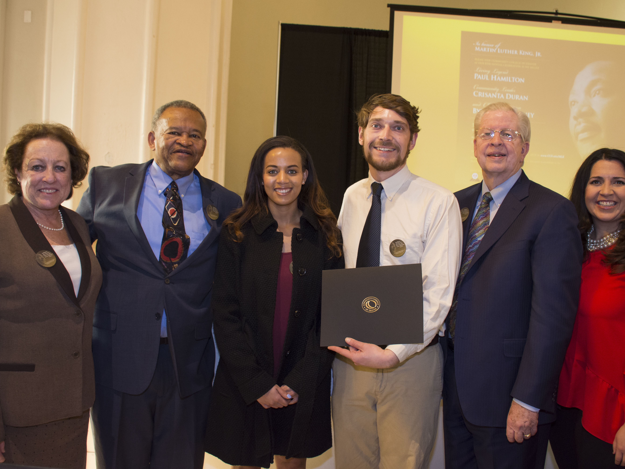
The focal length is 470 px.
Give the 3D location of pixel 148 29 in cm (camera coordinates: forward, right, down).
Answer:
(369, -128, -160)

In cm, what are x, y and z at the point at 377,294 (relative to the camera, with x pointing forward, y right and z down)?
(185, 26, 24)

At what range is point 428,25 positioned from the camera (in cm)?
453

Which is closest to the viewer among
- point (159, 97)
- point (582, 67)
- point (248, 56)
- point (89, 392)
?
point (89, 392)

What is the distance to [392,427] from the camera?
199 cm

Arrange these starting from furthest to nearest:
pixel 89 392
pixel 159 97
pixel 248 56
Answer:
1. pixel 248 56
2. pixel 159 97
3. pixel 89 392

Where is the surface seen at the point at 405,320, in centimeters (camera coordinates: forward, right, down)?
(183, 37, 34)

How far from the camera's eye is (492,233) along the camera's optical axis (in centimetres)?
202

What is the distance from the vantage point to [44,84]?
3657mm

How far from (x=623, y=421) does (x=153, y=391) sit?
6.66ft

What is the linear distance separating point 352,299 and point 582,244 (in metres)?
1.04

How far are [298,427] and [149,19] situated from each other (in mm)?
3239

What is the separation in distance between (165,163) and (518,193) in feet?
5.49

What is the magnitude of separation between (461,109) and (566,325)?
10.4 feet

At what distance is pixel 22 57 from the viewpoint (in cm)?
384

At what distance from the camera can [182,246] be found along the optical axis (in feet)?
7.26

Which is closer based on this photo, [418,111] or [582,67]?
[418,111]

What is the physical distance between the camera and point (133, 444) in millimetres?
2121

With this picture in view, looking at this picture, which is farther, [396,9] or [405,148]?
[396,9]

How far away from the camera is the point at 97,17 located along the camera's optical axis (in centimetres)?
362

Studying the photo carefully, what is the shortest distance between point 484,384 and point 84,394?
166 cm

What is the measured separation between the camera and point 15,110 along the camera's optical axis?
153 inches

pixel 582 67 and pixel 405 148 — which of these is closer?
pixel 405 148
